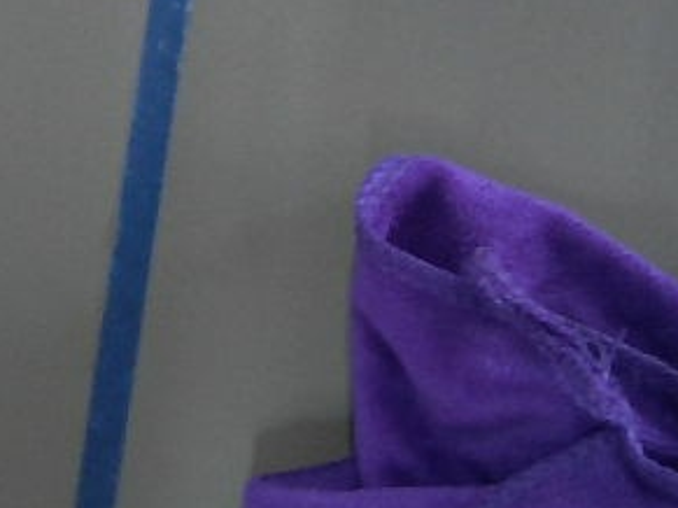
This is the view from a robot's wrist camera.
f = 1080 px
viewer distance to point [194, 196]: 26.6 cm.
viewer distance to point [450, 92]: 26.6 cm.
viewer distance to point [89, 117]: 26.5 cm.
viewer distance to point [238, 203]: 26.6 cm.
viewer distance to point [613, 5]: 26.5 cm.
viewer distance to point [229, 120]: 26.5 cm.
